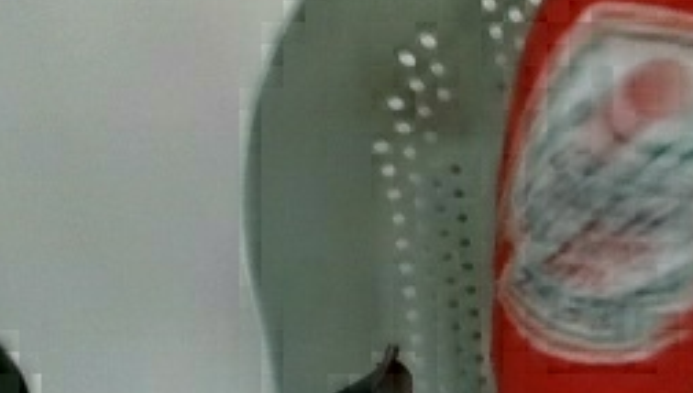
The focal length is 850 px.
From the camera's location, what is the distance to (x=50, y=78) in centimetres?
25.2

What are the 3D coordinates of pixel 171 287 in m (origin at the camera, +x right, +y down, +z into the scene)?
(-0.049, 0.026, 0.248)

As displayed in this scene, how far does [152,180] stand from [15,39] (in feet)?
0.179

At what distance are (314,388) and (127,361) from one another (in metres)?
0.054

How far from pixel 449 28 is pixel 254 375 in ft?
0.365

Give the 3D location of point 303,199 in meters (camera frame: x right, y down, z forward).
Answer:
(-0.012, 0.001, 0.239)

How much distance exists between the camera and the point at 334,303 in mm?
240

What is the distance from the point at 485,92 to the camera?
0.221 meters

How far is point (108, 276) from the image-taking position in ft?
0.817

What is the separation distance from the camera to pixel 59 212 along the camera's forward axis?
250 mm

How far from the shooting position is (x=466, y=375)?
0.229m

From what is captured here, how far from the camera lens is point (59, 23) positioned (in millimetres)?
252

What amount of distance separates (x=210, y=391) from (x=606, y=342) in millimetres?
114

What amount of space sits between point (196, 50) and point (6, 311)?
0.297ft

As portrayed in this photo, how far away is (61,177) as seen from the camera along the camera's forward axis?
0.823 ft

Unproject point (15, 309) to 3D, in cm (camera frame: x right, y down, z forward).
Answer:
(-9.2, 3.2, 25.0)

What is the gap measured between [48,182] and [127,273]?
0.034m

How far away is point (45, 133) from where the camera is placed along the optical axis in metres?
0.251
